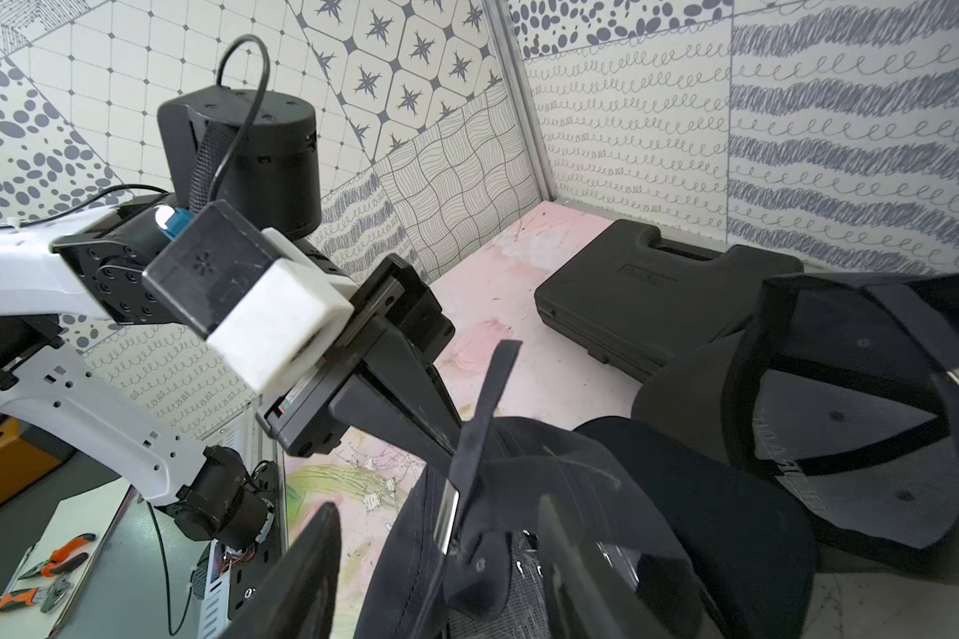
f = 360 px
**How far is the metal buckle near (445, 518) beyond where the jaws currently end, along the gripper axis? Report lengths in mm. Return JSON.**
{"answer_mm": 29}

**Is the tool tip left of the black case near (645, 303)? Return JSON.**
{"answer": true}

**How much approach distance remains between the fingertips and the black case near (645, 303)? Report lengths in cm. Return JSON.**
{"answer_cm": 32.5}

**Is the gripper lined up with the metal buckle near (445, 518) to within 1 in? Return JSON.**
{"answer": false}

